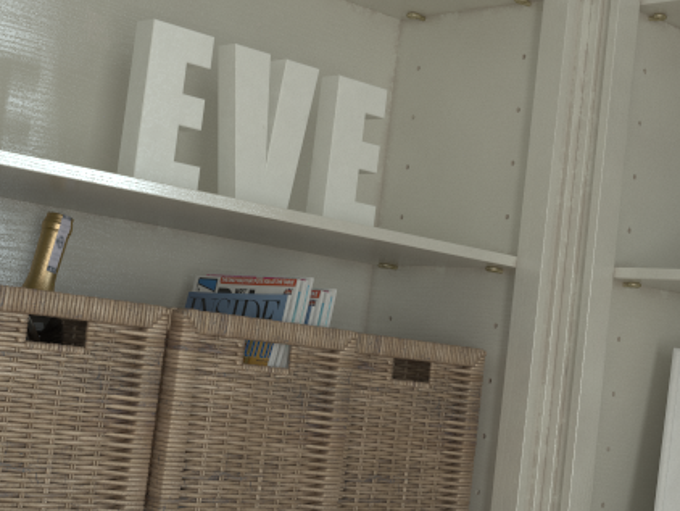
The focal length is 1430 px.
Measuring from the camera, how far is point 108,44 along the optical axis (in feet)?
6.57

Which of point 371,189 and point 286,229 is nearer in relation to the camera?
point 286,229

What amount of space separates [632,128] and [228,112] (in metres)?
0.63

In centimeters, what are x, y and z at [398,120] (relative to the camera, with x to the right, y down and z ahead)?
(10, -22, 233)

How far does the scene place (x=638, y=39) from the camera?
2.12 metres

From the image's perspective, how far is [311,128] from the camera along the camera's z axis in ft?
7.35

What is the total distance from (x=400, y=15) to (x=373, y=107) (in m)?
0.38

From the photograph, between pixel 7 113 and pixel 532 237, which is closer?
pixel 7 113

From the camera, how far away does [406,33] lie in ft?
7.69

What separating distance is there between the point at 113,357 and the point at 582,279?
2.34ft

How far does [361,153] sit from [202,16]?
33 centimetres

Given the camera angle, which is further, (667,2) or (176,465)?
(667,2)

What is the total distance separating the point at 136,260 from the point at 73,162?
17 cm

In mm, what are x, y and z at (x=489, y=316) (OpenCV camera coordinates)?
(222, 91, 2119)

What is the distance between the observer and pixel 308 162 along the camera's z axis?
224 centimetres

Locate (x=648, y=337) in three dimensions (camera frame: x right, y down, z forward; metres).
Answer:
(0.47, 0.13, 2.14)

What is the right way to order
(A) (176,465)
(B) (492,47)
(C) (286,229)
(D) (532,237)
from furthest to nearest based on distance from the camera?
(B) (492,47), (D) (532,237), (C) (286,229), (A) (176,465)

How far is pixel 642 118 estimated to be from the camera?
213cm

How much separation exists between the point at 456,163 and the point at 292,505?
65 cm

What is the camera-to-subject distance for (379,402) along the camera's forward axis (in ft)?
6.43

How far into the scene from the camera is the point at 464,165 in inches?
86.6

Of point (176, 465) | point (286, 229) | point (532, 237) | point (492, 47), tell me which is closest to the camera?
point (176, 465)

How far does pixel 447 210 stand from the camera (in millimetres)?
2218
